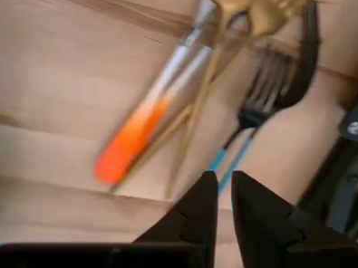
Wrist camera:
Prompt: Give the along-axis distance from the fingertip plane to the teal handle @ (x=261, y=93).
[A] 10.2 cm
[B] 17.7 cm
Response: [A]

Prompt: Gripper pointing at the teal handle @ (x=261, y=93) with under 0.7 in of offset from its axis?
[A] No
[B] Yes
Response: [A]

